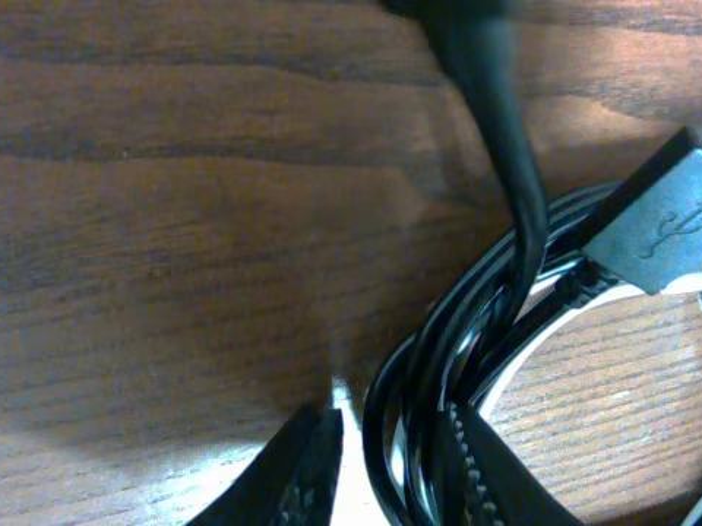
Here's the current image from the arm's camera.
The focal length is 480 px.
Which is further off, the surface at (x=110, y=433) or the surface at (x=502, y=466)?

the surface at (x=110, y=433)

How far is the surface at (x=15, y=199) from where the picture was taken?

roughly 7.9 cm

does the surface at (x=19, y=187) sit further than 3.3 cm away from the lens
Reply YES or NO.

YES

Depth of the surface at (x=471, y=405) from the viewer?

roughly 9.7 cm

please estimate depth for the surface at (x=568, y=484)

roughly 11.9 cm

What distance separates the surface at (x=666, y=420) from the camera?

roughly 12.0 cm

